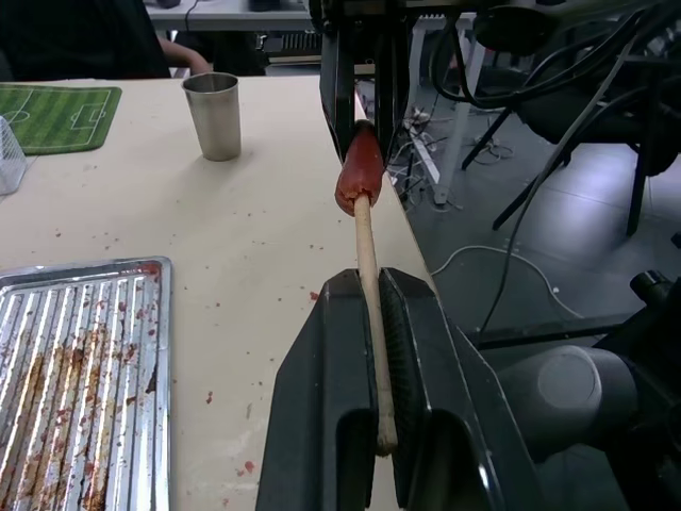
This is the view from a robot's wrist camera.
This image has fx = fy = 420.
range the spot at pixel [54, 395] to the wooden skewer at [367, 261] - 26.6 cm
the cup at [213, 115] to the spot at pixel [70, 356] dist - 29.0 cm
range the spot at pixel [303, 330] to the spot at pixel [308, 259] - 30.1 cm
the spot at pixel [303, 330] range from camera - 7.7 cm
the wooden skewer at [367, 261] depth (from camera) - 10.0 cm
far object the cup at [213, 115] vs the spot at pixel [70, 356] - the cup at [213, 115]
